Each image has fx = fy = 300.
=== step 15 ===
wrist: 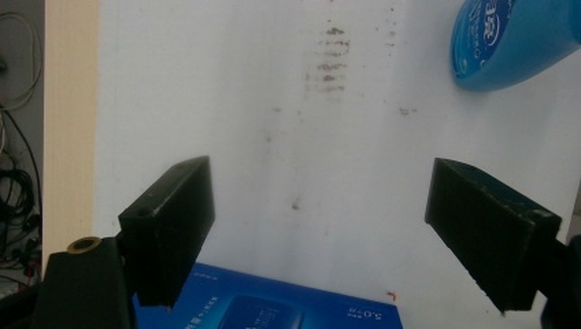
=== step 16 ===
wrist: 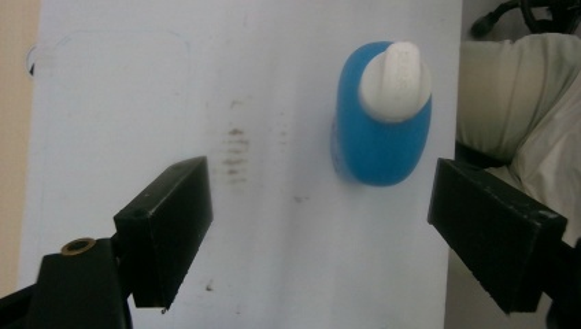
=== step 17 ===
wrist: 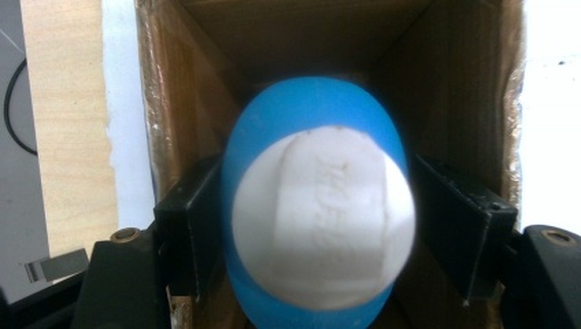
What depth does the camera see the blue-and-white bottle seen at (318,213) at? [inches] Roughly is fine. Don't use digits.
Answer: three inches
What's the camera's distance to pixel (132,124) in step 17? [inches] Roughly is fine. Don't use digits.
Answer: ten inches
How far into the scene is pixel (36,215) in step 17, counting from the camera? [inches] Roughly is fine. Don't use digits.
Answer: forty inches
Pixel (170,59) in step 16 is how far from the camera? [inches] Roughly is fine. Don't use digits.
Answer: fourteen inches
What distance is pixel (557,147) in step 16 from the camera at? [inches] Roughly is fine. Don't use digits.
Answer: fourteen inches
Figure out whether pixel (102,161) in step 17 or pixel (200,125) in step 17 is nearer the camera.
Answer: pixel (200,125) in step 17
